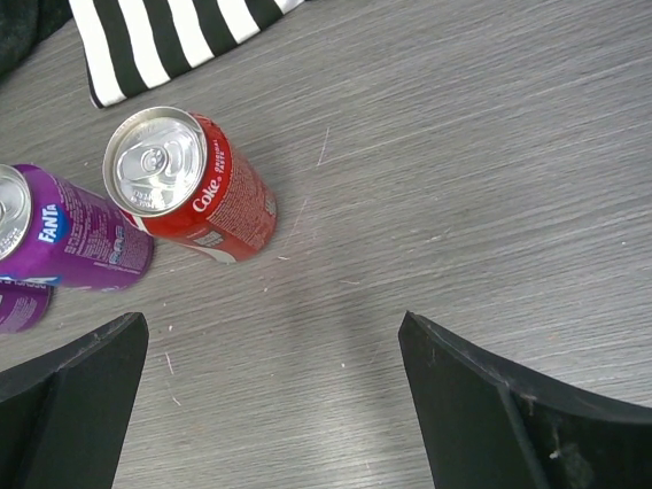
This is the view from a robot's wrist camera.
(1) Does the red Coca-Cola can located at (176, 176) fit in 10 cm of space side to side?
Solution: Yep
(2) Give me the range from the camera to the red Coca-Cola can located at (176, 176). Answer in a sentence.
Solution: The distance between the lens and the red Coca-Cola can located at (176, 176) is 20.8 cm.
